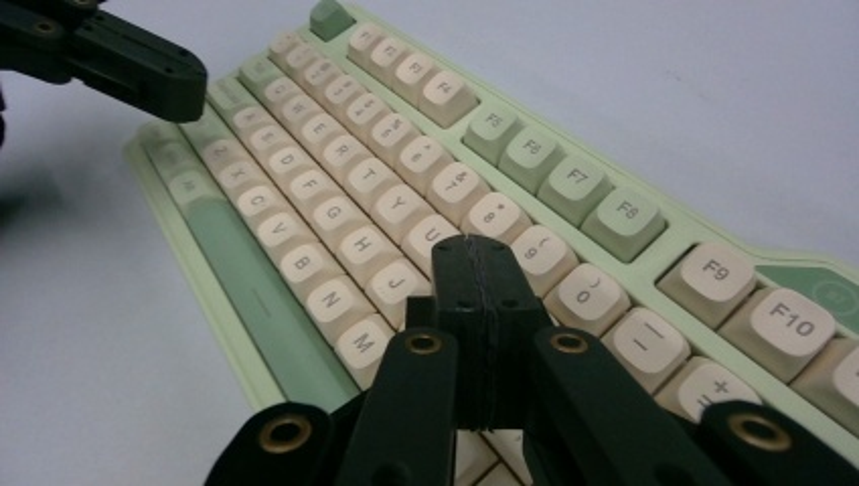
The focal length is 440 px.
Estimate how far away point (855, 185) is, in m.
0.165
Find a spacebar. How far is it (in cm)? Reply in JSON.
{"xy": [310, 377], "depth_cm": 12.8}
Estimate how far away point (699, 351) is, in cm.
11.4
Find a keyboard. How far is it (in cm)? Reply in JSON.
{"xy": [355, 154], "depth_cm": 17.1}
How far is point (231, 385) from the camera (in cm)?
16.0
